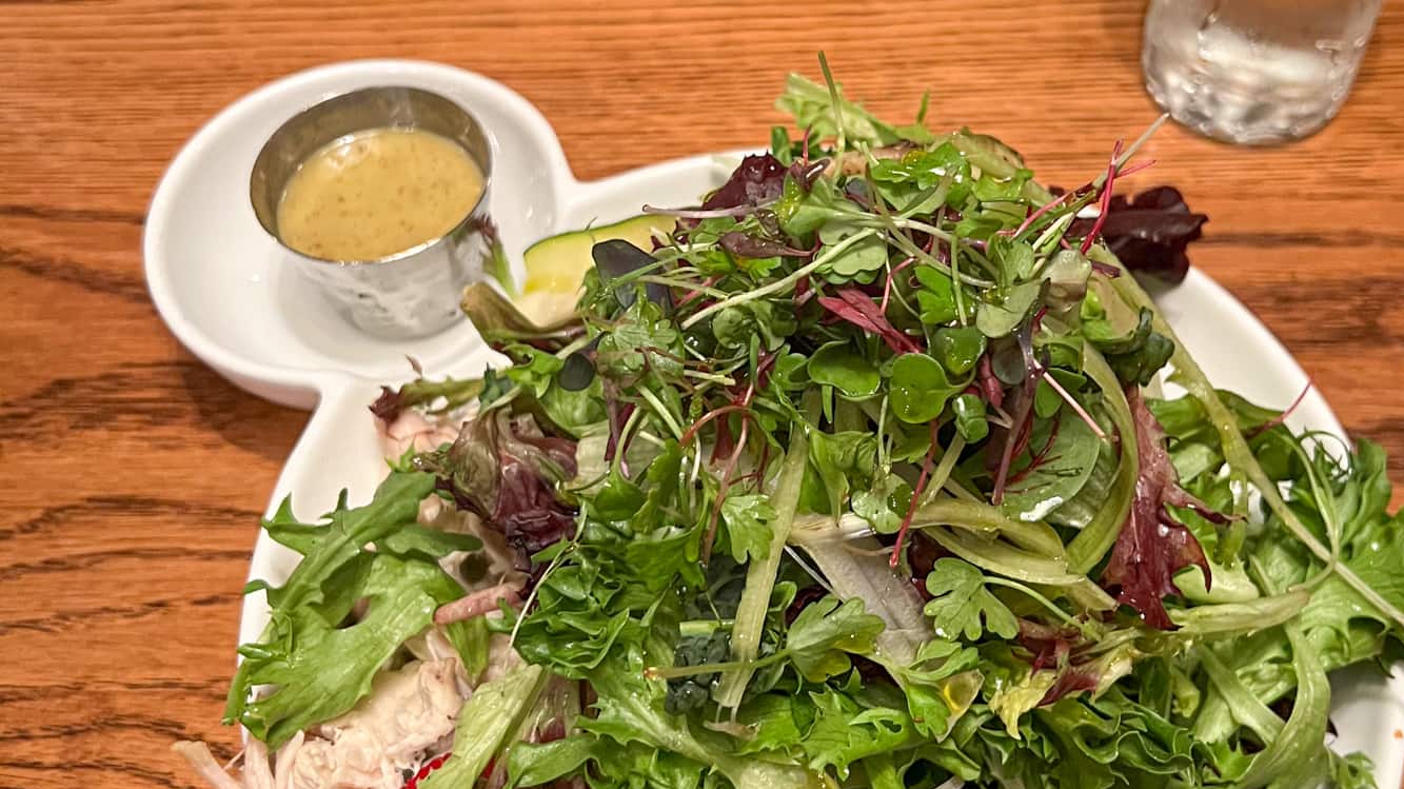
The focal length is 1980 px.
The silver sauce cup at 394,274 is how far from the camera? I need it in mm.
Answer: 476mm
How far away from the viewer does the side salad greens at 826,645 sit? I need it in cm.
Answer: 36.0cm
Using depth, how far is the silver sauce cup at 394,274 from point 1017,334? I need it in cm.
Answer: 17.8cm
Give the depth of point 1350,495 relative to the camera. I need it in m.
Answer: 0.409m
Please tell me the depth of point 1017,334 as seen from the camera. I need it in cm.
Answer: 36.3cm
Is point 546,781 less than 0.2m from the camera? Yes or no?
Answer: no
